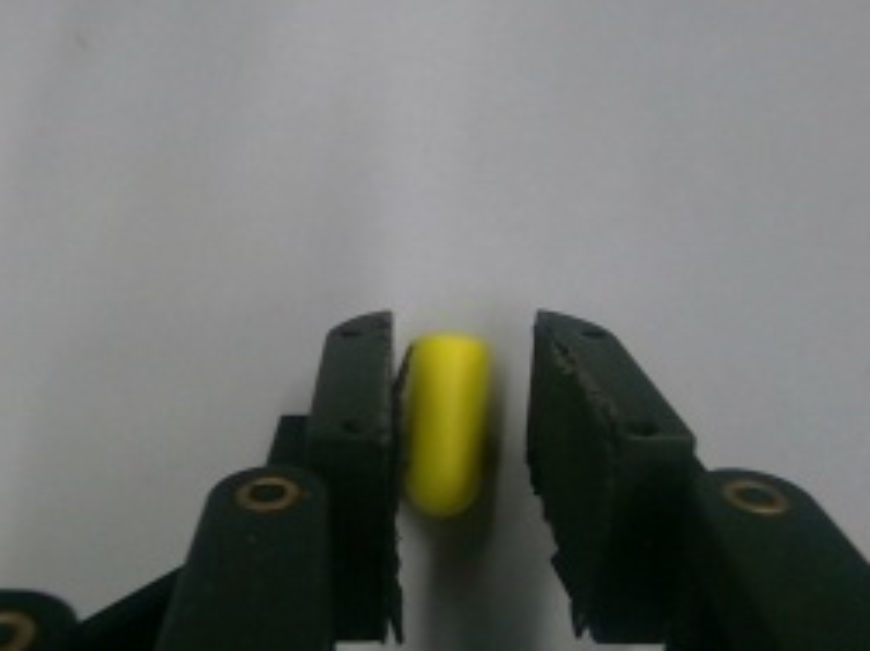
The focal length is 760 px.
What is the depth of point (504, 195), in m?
0.129
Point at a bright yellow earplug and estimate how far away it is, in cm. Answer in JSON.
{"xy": [445, 358], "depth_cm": 10.2}
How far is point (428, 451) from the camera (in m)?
0.109
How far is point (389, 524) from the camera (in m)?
0.077
